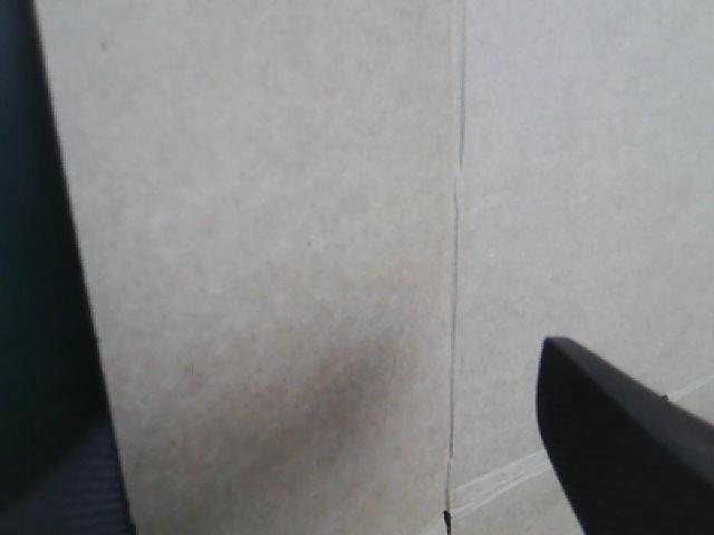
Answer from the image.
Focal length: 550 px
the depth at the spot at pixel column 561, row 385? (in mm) approximately 107 mm
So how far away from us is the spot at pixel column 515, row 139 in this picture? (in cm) approximately 16.1 cm
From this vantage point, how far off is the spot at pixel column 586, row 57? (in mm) approximately 168 mm
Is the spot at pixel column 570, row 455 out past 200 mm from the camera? no
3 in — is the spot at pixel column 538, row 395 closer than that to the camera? no
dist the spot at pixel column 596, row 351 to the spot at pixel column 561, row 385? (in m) approximately 0.116 m
